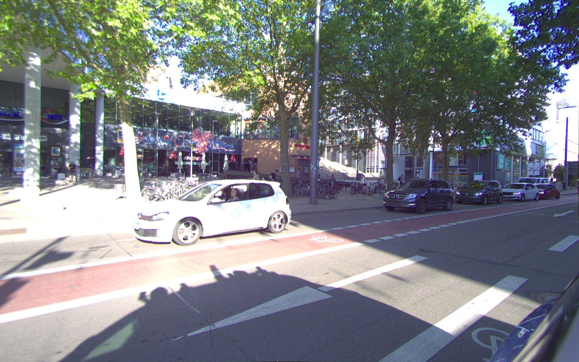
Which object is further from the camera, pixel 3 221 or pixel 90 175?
pixel 90 175

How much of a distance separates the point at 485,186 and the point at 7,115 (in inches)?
1609

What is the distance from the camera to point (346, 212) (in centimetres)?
1310

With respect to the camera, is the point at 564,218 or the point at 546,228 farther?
the point at 564,218

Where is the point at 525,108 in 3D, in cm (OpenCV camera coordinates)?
(2103, -582, 2622)

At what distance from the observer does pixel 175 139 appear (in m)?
40.4

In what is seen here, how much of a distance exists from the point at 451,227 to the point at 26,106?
2528 cm

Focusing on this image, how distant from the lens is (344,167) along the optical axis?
239 feet

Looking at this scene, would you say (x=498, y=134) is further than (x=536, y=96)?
Yes

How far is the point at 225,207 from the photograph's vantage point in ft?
24.0

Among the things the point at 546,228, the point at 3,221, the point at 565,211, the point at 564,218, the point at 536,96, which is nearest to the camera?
the point at 3,221

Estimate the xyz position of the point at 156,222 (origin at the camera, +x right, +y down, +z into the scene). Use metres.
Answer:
(-2.79, 0.93, 6.49)

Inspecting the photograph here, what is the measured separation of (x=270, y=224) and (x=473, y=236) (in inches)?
213

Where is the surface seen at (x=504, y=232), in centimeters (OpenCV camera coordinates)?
(633, 152, 867)

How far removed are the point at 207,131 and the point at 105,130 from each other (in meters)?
12.8

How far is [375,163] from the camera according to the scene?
70.4 metres

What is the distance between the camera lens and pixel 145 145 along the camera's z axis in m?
38.1

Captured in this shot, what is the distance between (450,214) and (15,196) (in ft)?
71.0

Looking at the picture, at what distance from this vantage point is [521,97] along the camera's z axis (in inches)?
1051

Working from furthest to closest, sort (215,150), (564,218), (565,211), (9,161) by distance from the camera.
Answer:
(215,150)
(9,161)
(565,211)
(564,218)

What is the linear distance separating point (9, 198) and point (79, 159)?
65.8 ft

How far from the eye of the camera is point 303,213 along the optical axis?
12586 mm

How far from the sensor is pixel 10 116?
2821 cm
